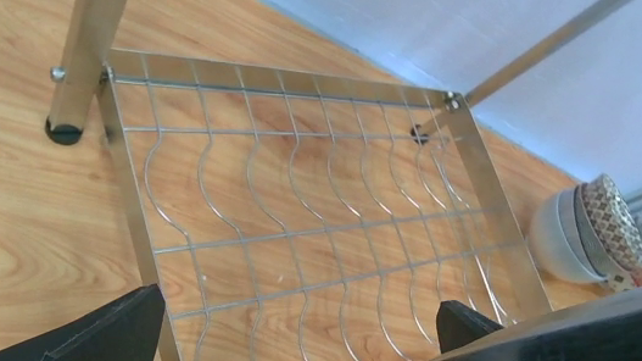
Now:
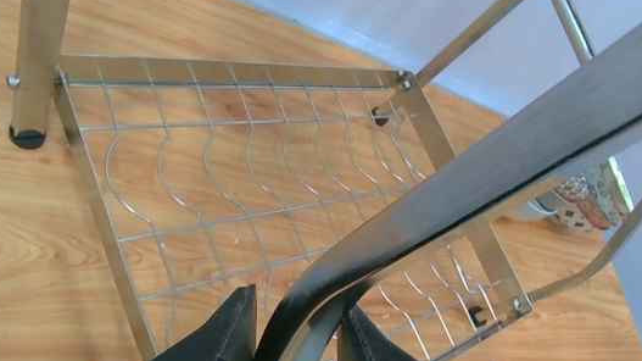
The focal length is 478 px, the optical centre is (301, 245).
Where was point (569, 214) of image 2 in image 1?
[618, 279]
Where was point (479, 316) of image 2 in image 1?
out of view
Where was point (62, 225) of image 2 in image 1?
[104, 247]
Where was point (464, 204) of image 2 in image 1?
moved
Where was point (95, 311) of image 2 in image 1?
hidden
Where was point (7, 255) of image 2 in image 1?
[44, 275]
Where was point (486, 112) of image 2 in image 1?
[539, 162]
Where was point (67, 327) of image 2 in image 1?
hidden
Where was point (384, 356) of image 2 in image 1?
on the gripper
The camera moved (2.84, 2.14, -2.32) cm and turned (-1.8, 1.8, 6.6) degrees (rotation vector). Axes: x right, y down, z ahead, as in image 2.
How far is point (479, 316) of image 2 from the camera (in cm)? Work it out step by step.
In image 1: out of view, so can't triangulate
Depth by eye ≈ 53.1 cm
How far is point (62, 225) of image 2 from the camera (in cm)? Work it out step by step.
In image 1: (104, 247)
Lens distortion: small
Corrected for the turn = (104, 247) rotated by (1.8, -1.8, -6.6) degrees = (87, 256)
Disparity in y = 256 − 225 = 31 px
Pixels from centre = 256 − 245 = 11 px
Depth = (focal length × move down − pixels from centre × move ahead) / disparity = (478 × 2.14 − 11 × (-2.32)) / 31 = (1022.92 − (-25.52)) / 31 = 1048.44 / 31 = 33.8 cm
